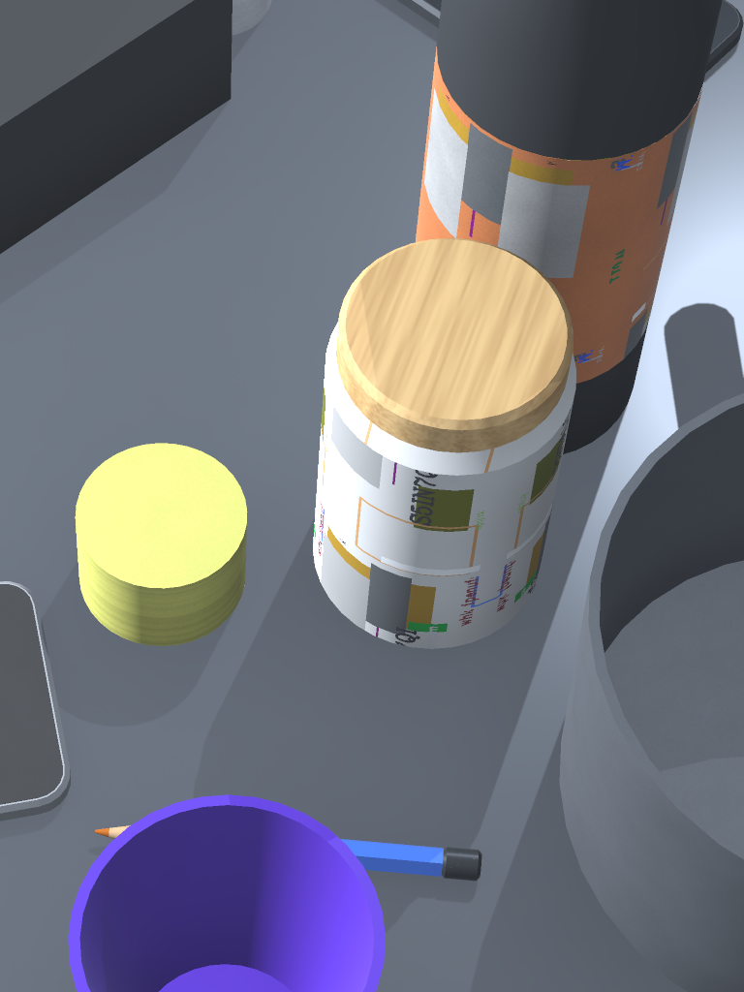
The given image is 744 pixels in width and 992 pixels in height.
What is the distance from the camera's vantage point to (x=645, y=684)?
85.5 centimetres

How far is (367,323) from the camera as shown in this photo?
776 mm

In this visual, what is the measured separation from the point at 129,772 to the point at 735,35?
35.4cm

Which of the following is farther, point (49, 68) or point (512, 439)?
point (49, 68)

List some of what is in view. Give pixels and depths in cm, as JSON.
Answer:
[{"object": "jar", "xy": [441, 441], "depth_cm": 76.6}]

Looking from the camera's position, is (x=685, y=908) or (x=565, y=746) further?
(x=565, y=746)

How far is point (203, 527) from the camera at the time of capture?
841mm

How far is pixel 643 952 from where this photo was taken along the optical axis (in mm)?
810

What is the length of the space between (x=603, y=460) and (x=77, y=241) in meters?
0.190

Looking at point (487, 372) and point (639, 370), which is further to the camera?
point (639, 370)

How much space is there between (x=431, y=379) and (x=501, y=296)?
3.5 centimetres

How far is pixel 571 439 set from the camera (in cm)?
89.8

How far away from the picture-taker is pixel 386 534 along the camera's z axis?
0.808 m

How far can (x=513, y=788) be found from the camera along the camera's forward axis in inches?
33.01

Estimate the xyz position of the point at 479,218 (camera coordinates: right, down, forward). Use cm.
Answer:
(3.1, -8.0, 81.0)

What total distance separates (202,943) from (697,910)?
0.455 feet

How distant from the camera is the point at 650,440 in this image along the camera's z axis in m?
0.908

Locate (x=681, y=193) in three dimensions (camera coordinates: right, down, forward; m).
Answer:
(0.106, -0.104, 0.964)
